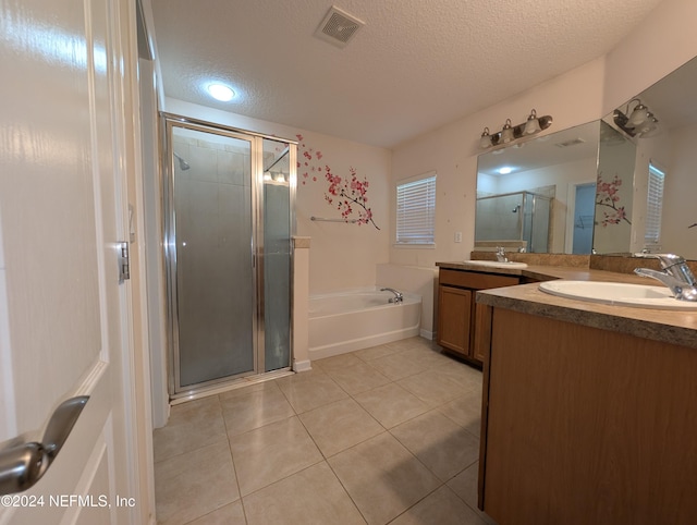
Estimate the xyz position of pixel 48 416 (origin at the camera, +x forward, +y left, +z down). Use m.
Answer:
(0.30, 0.33, 0.17)

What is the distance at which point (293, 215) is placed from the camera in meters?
2.15

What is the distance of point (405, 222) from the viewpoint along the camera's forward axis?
139 inches

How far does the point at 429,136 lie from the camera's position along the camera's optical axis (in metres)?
3.13

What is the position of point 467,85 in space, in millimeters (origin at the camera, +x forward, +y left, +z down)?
(2191, -980, -1455)

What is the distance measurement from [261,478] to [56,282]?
1.30m

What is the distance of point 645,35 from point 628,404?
7.04ft

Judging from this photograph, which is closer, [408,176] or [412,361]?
[412,361]

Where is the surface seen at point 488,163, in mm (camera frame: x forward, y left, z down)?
(2590, -1360, -958)

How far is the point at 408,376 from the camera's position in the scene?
212cm

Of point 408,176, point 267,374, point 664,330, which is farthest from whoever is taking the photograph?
point 408,176

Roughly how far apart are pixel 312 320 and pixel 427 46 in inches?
87.2

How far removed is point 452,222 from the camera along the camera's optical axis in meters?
2.94

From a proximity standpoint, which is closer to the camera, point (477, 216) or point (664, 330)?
point (664, 330)

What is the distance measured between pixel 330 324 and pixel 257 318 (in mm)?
671

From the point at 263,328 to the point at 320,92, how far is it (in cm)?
206

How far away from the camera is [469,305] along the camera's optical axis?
2246 millimetres

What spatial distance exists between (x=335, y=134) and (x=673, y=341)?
325 centimetres

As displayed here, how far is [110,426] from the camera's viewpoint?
1.79ft

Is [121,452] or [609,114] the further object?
[609,114]

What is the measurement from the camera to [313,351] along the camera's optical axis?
94.6 inches

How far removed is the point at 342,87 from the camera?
2246mm

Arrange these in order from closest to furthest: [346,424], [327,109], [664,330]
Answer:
[664,330] < [346,424] < [327,109]
